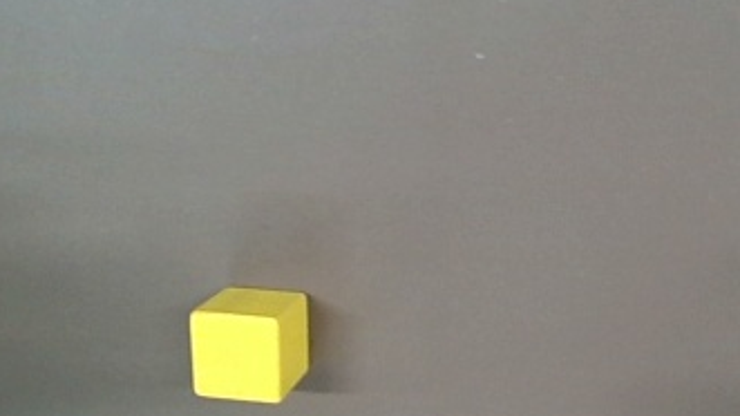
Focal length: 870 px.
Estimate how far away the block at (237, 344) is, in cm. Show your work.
Real span ≈ 6.2 cm
Edge pixels: (191, 344), (307, 344)
Span in the image = 307 - 191 = 116 px
Distance from the camera = focal length · real span / span in the image = 870 · 6.2 / 116 = 46.5 cm
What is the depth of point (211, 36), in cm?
46.5
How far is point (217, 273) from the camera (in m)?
0.501
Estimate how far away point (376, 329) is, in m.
0.499
